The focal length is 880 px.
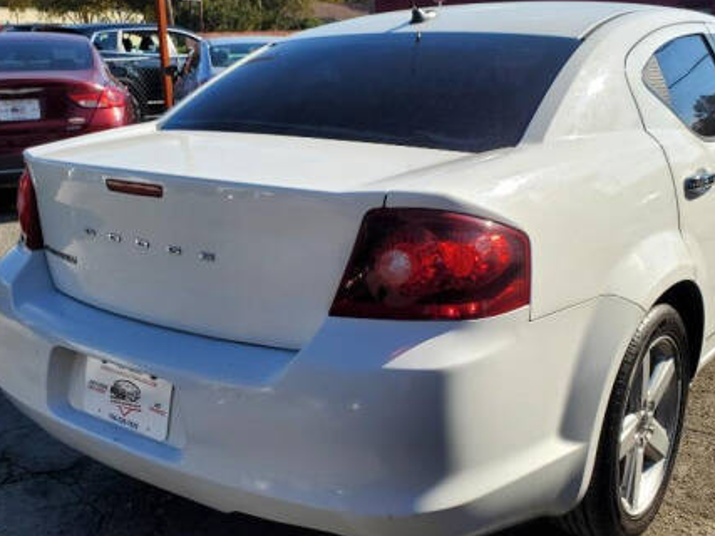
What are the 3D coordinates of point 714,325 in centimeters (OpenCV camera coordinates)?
(123, 20, 297)

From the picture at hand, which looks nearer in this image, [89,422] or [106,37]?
[89,422]

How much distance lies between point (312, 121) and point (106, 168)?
0.67 m

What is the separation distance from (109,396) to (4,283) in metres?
0.64

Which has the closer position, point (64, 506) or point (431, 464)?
point (431, 464)

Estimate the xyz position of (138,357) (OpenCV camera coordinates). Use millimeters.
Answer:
(-536, 220, 2166)

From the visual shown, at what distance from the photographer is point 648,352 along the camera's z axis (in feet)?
7.97

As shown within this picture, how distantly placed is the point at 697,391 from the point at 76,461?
2514 millimetres

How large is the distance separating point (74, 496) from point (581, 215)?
1.87m

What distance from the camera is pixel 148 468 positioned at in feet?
7.12

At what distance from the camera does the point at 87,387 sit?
232 centimetres

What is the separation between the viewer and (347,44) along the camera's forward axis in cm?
310

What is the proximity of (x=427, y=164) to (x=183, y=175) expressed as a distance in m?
0.60

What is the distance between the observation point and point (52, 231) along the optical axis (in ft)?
8.57

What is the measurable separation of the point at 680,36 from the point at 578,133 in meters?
0.99

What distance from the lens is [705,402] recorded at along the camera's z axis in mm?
3552

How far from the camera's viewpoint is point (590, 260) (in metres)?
2.13

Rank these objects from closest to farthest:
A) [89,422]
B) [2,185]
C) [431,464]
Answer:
1. [431,464]
2. [89,422]
3. [2,185]

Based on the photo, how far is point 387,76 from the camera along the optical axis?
2797 mm

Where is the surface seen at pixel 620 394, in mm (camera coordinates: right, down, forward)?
(681, 327, 2233)

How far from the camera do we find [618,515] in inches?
92.9

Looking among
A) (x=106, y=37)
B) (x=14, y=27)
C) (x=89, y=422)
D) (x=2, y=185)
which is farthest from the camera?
(x=14, y=27)

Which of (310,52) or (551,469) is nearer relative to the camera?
(551,469)
